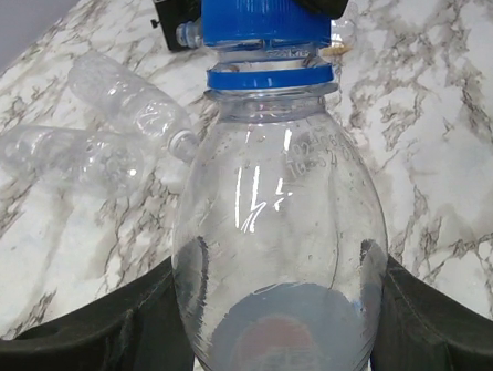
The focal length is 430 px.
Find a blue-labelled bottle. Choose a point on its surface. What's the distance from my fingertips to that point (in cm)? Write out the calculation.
Where the fingertips would meet: pixel (285, 253), depth: about 14.9 cm
Blue-labelled bottle: pixel (280, 254), depth: about 9.7 cm
Forward = object depth - fingertip depth = 9.7 - 14.9 = -5.2 cm
Right of the fingertips: about 0.1 cm
Down from the fingertips: about -0.7 cm
Distance = sqrt(forward^2 + right^2 + down^2) = sqrt((-5.2)^2 + 0.1^2 + (-0.7)^2) = 5.2 cm
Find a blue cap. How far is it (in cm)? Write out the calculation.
Location: (242, 8)
Edge pixels: (202, 11), (308, 11)
Size in pixels = 308 - 202 = 106 px
Real size: about 2.2 cm
Depth = focal length * real size / size in pixels = 430 * 2.2 / 106 = 8.9 cm
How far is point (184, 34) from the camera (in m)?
0.57
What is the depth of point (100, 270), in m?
0.40
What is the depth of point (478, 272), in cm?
34.5
